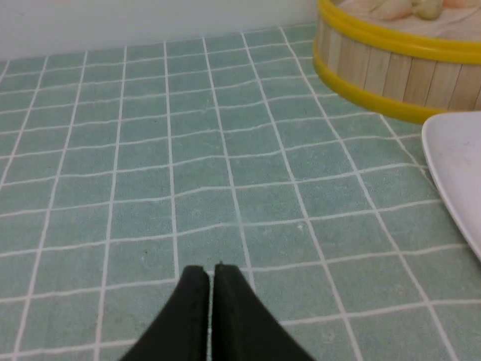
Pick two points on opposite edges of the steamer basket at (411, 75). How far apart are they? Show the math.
Real span: about 7.3 cm
Edges: (404, 119), (422, 36)
Span in the image = sqrt((422 - 404)^2 + (119 - 36)^2) = 85 px
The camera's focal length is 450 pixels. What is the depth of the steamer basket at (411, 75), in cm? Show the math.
Distance = focal length * real span / span in the image = 450 * 7.3 / 85 = 38.6 cm
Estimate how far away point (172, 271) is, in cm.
29.7
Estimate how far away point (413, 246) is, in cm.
29.6
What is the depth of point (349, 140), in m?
0.383
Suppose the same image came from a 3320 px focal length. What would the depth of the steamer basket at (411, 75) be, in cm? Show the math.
Distance = focal length * real span / span in the image = 3320 * 7.3 / 85 = 285.1 cm
